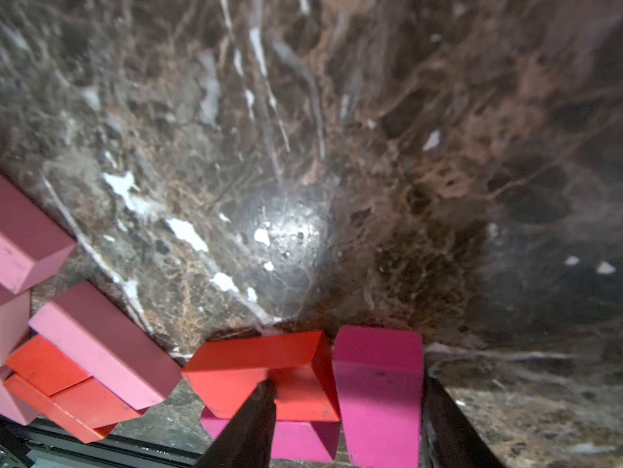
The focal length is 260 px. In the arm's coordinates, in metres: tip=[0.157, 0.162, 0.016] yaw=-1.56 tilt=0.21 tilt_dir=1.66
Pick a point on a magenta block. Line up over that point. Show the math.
Magenta block: at (379, 389)
Going straight down, the gripper lands at: (346, 390)
Error right in the picture ≈ 0.011 m
Error up in the picture ≈ 0.011 m
Picture right, in the arm's axes = (cos(yaw), sin(yaw)) = (cos(-1.56), sin(-1.56)) = (0.011, -1.000)
Picture up, in the arm's axes = (-sin(yaw), cos(yaw)) = (1.000, 0.011)
Move = error right × picture right + error up × picture up = 0.011 × (0.011, -1.000) + 0.011 × (1.000, 0.011) = (0.011, -0.011) m
Target = tip + move = (0.157, 0.162) + (0.011, -0.011) = (0.168, 0.151) m
Distance to move = √(0.011² + (-0.011)²) = 0.016 m
Lined up before moving (within 0.02 m)? 0.016 < 0.02, so yes
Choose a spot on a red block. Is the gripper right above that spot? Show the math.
Red block: at (258, 356)
Going straight down, the gripper lands at: (346, 390)
Error right in the picture ≈ -0.033 m
Error up in the picture ≈ 0.008 m
Picture right, in the arm's axes = (cos(yaw), sin(yaw)) = (cos(-1.56), sin(-1.56)) = (0.011, -1.000)
Picture up, in the arm's axes = (-sin(yaw), cos(yaw)) = (1.000, 0.011)
Move = error right × picture right + error up × picture up = -0.033 × (0.011, -1.000) + 0.008 × (1.000, 0.011) = (0.008, 0.033) m
Target = tip + move = (0.157, 0.162) + (0.008, 0.033) = (0.165, 0.195) m
Distance to move = √(0.008² + 0.033²) = 0.034 m
Lined up (within 0.02 m)? 0.034 ≥ 0.02, so no
